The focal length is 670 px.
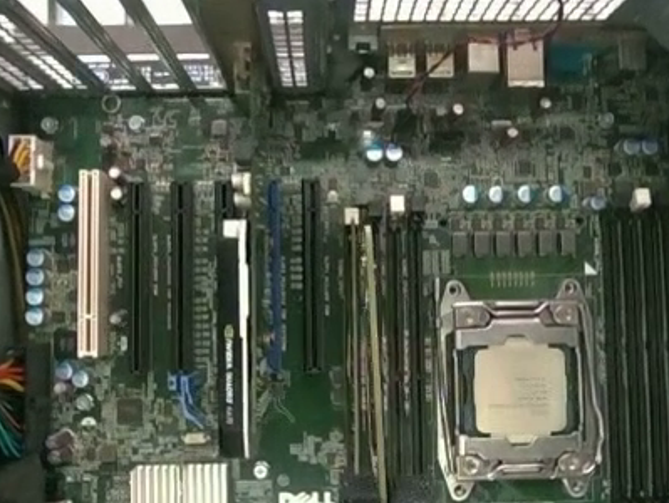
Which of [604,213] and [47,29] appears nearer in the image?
[47,29]

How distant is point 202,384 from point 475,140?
175 mm

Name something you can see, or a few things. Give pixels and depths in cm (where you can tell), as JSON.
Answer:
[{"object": "processor socket", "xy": [518, 389], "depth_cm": 30.7}, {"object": "ram", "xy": [376, 359]}]

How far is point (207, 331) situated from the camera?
1.024 ft

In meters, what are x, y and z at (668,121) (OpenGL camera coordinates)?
(0.165, 0.064, -0.325)

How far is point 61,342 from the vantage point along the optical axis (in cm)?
30.7

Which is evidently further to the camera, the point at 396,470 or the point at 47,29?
the point at 396,470

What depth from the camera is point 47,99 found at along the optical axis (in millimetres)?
321

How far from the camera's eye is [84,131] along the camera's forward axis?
320 mm

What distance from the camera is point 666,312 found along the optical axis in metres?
0.318

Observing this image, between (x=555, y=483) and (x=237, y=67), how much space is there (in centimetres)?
23.6

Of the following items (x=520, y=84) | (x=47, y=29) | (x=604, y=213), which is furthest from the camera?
(x=604, y=213)

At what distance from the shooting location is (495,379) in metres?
0.308

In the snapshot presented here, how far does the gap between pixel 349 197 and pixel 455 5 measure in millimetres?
98

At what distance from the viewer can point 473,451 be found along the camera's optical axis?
1.006 ft

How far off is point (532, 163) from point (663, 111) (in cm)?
7.2

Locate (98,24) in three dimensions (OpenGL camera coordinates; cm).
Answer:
(-8.6, 8.2, -24.0)

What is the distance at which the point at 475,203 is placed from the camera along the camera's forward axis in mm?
320
